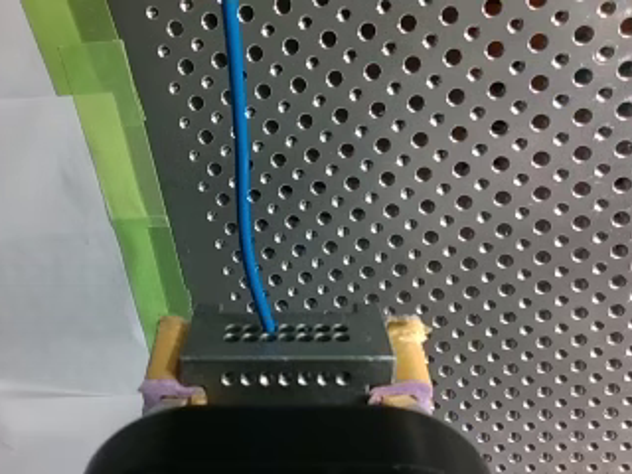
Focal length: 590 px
Estimate depth: the spot at pixel (476, 72). (in mm)
I'd say 312 millimeters.

Which of the spot at pixel (6, 297) or the spot at pixel (498, 234) is the shorter distance from the camera?
Pretty sure it's the spot at pixel (498, 234).

What distance is there between the spot at pixel (6, 297) and the spot at pixel (476, 72)? (in mm)
Roughly 364 millimeters in a straight line.

How far does the camera sit from the spot at pixel (42, 241)? (in mm)
It's roughly 403 millimeters from the lens.

please estimate depth for the spot at pixel (524, 239)
(in mm)
Estimated at 351 millimeters.

Give the depth of the spot at pixel (277, 30) relative to the camera. (in mm)
The depth is 311 millimeters.

Camera distance of the spot at pixel (322, 109)? (in mm)
The camera is 328 millimeters from the spot at pixel (322, 109).

